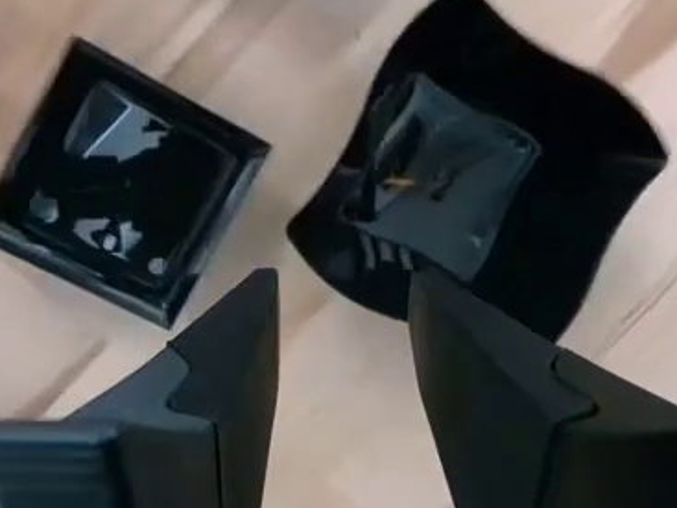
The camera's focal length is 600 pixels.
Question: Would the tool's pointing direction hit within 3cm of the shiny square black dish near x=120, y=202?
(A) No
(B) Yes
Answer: A

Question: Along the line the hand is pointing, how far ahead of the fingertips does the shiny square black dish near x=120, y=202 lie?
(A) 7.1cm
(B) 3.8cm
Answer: A

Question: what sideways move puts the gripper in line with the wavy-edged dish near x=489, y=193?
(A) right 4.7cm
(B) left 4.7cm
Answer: A

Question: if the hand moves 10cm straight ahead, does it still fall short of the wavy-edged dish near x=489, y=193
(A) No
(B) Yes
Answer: A

